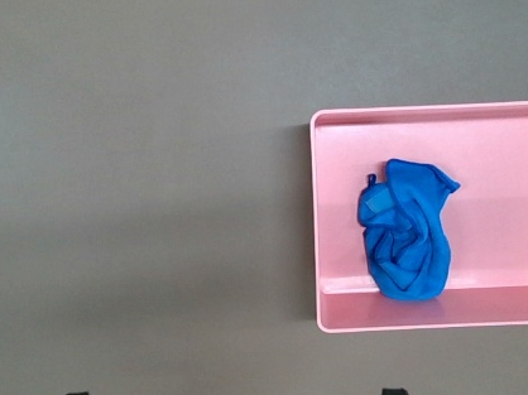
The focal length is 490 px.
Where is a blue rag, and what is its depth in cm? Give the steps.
Position in the image: (408, 250)
Opposite edges: (396, 298), (412, 163)
Apparent size = sqrt((412 - 396)^2 + (298 - 163)^2) = 136 px
Actual size: about 16.5 cm
Distance = focal length * actual size / apparent size = 490 * 16.5 / 136 = 59.4 cm
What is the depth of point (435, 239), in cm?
58.1
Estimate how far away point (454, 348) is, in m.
0.64
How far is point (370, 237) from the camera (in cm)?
61.6
